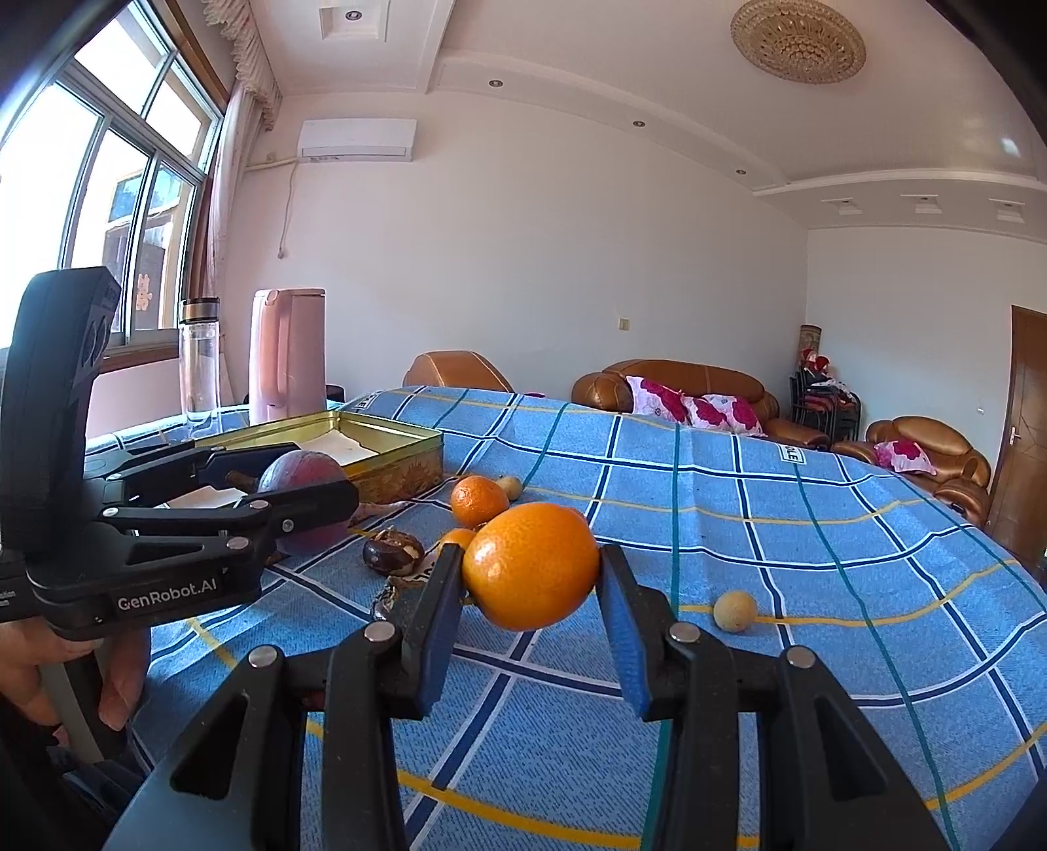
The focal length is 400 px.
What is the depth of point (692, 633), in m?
0.071
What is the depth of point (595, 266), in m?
2.772
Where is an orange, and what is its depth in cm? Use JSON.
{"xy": [532, 565], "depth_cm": 10.0}
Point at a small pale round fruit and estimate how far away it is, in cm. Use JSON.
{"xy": [736, 607], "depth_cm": 19.9}
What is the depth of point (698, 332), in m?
3.193
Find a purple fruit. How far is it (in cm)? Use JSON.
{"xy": [300, 468], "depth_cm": 15.4}
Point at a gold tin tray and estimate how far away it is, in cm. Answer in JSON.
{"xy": [405, 468], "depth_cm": 36.1}
